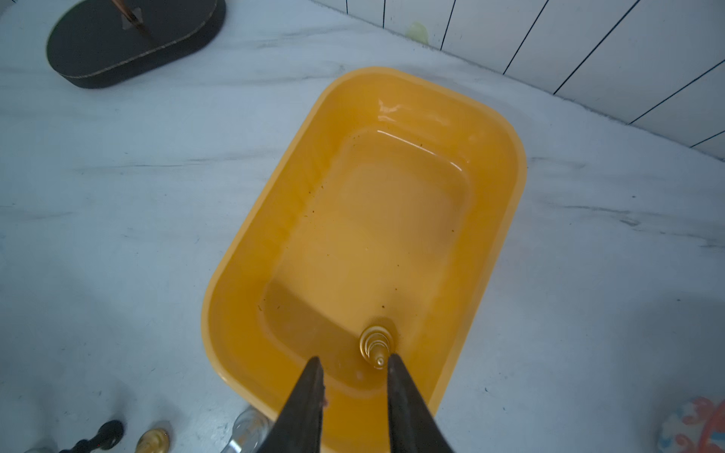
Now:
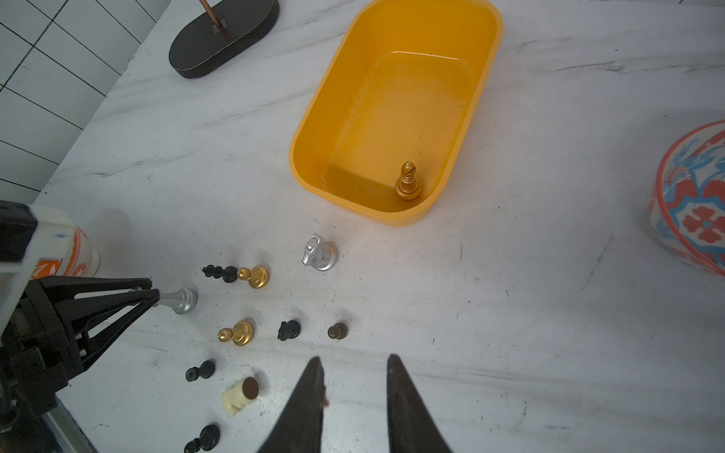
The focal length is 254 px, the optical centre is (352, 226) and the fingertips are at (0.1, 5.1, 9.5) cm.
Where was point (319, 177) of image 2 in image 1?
[255, 303]
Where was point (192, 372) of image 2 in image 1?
out of view
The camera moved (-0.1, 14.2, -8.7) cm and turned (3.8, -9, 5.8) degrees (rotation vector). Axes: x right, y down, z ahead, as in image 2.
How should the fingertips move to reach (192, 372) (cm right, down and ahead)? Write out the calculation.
Same point in image 1: out of view, so can't triangulate
Depth ≈ 27.0 cm
Right of the camera ≈ -17.0 cm
Down from the camera ≈ 14.5 cm
From the fingertips = (right, down, depth) − fingertips = (-17.0, 14.5, 27.0) − (0.1, 5.1, 9.5) = (-17.1, 9.4, 17.5) cm
Between the fingers? no
